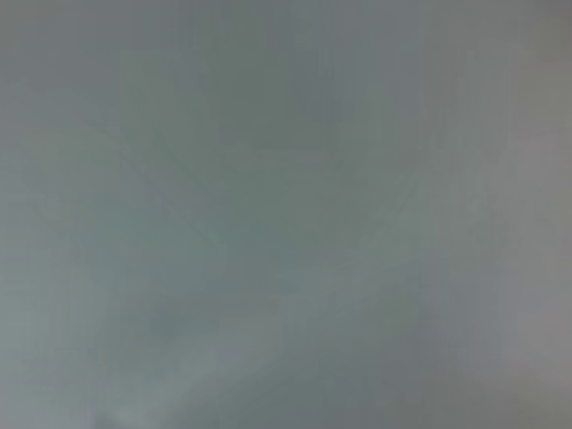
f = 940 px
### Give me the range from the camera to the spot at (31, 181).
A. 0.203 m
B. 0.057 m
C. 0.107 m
A.

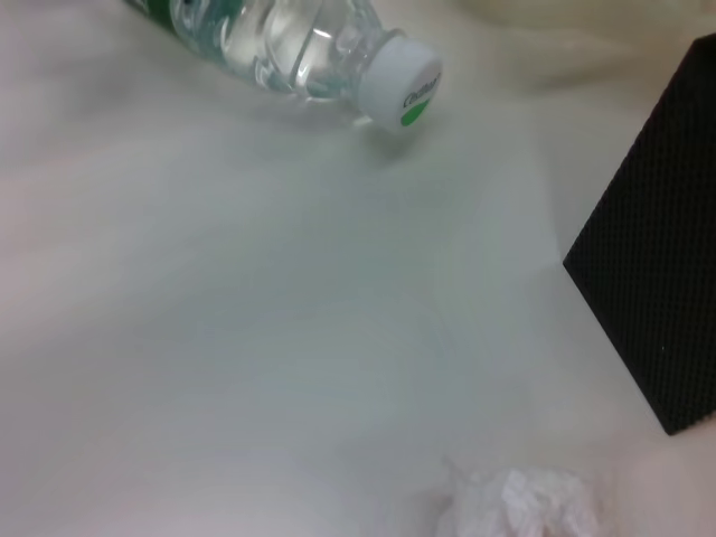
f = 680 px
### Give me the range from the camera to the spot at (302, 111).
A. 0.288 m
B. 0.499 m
A.

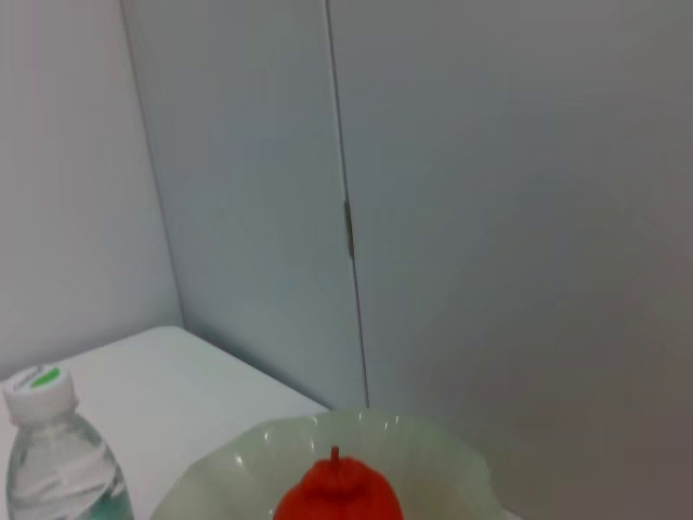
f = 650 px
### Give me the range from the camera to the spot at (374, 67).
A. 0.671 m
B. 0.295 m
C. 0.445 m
C.

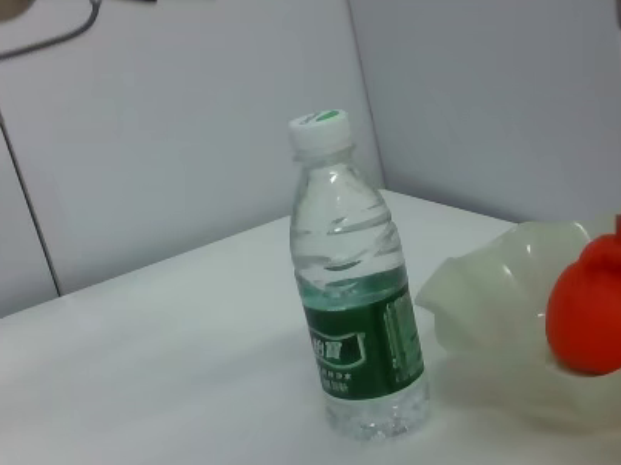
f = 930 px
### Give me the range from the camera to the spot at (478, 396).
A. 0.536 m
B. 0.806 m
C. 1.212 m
A.

